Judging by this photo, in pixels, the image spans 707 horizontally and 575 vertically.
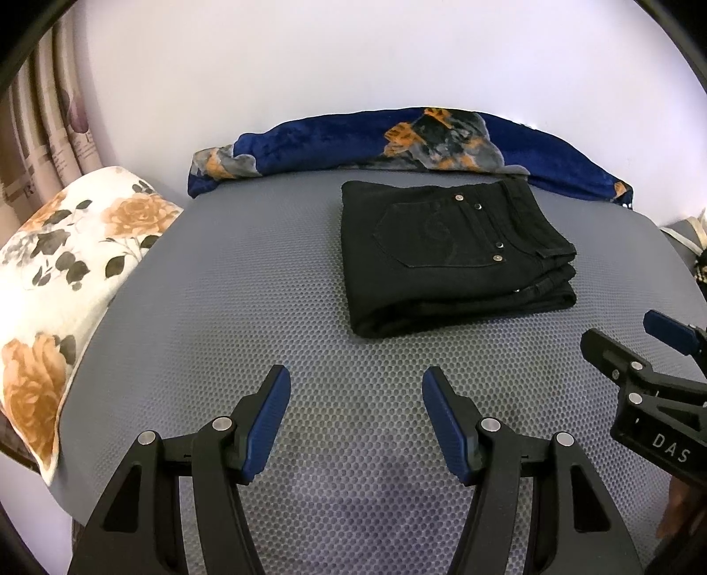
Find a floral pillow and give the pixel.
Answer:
(58, 283)

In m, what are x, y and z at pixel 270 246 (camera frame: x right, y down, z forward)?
(-0.095, -0.060, 0.295)

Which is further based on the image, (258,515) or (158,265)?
(158,265)

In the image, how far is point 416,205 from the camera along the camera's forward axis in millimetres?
283

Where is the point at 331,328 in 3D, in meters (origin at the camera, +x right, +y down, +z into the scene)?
(-0.017, 0.022, 0.201)

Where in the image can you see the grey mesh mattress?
(248,310)

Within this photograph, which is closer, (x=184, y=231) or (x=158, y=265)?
(x=158, y=265)

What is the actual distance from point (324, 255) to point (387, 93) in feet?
1.34

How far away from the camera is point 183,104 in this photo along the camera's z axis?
0.45m

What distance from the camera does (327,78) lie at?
42.1 cm

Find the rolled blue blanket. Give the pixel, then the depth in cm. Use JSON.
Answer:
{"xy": [398, 142], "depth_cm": 41.5}

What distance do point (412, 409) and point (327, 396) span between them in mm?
52

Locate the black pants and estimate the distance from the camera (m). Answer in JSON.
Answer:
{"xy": [451, 261], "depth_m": 0.221}

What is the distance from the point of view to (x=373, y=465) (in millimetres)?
127

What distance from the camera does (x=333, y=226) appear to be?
1.046ft

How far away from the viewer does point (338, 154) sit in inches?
17.29

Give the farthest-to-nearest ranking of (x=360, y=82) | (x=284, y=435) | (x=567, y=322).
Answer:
(x=360, y=82)
(x=567, y=322)
(x=284, y=435)

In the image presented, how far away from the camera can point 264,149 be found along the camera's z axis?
0.44 metres

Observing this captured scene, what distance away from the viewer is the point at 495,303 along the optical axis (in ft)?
0.65

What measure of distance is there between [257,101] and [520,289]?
61.0 cm

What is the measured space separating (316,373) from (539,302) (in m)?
0.19
